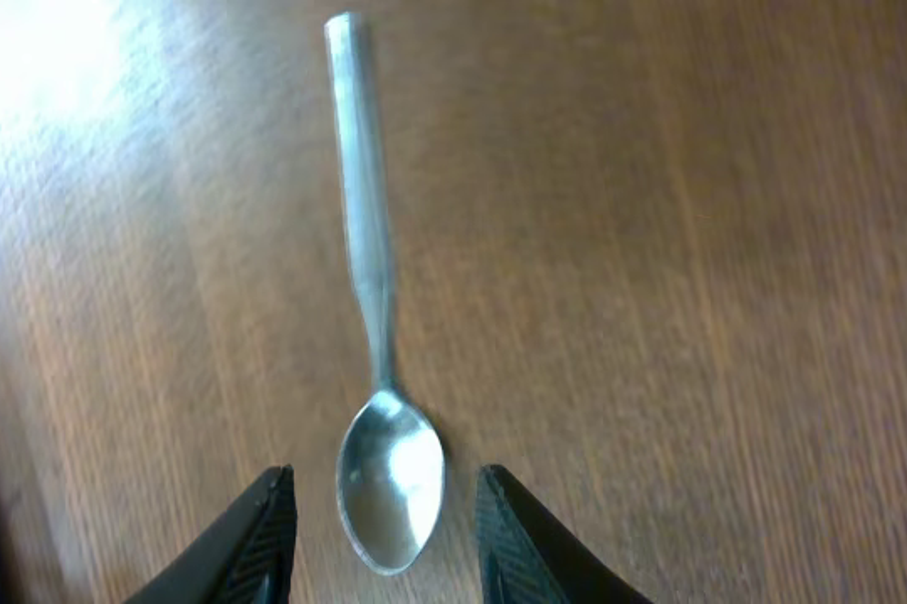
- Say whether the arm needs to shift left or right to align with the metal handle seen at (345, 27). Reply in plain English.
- For alignment with the metal handle seen at (345, 27), the direction of travel is left.
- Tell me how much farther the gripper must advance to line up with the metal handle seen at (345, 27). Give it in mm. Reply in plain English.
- The along-axis distance from the fingertips to the metal handle seen at (345, 27) works out to 89 mm.
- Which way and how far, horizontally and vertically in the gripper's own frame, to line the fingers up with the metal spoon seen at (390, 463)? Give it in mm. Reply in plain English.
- The in-plane displacement from the gripper axis to the metal spoon seen at (390, 463) amounts to 1 mm to the right and 28 mm down.
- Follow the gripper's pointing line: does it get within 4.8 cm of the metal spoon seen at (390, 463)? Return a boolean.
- True
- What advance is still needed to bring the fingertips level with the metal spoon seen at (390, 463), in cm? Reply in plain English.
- The along-axis distance from the fingertips to the metal spoon seen at (390, 463) works out to 3.9 cm.
